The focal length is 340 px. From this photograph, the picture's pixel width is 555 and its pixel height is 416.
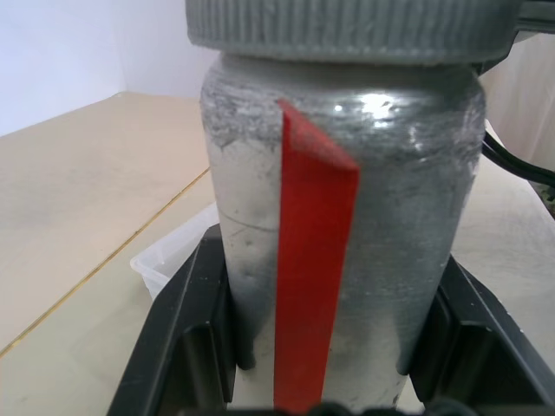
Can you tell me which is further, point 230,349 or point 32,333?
point 32,333

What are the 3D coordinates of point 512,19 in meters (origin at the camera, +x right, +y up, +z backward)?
(0.035, 0.029, -0.051)

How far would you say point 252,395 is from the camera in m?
0.076

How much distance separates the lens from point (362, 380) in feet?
0.219

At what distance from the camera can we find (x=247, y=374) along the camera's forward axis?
73mm

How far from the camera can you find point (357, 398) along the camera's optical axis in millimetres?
70

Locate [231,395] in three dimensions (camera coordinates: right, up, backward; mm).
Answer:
(-9, -37, -67)

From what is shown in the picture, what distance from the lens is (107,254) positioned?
0.302 metres

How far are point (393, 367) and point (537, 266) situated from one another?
11.33 inches

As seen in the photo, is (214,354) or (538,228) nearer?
(214,354)

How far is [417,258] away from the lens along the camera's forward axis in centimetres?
5.5

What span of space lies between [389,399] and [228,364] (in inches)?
1.51

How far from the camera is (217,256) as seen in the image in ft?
0.235

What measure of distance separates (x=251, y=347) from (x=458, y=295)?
0.041 m

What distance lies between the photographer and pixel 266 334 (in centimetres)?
6.4

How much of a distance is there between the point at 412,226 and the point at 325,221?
13mm
